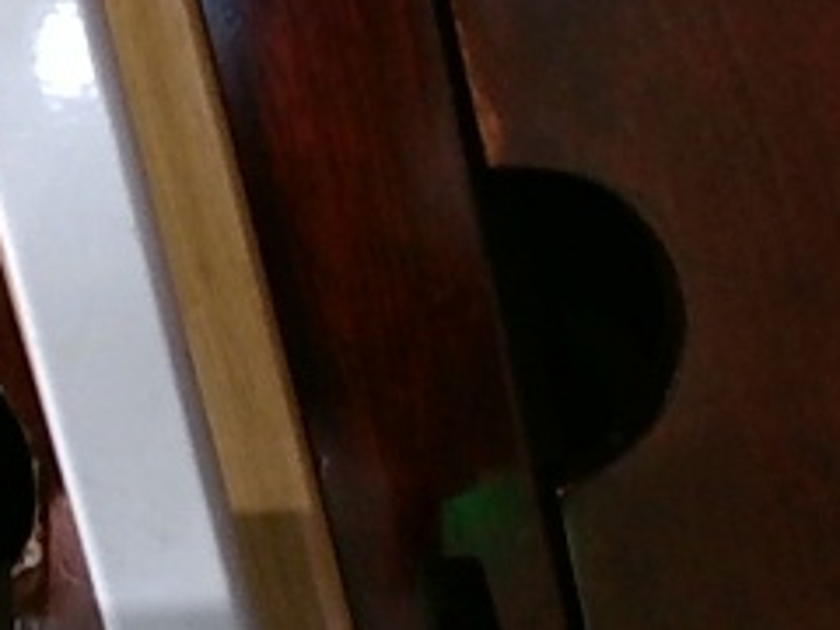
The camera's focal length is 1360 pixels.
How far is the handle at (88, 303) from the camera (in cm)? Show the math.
True size ≈ 1.4 cm
Opposite edges: (20, 320), (166, 284)
Size in the image = √((166 - 20)² + (320 - 284)²) = 150 px
Distance from the camera = focal length · true size / size in the image = 1360 · 1.4 / 150 = 12.7 cm
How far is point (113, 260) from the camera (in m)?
0.12
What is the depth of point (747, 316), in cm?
16.2
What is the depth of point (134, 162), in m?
0.13
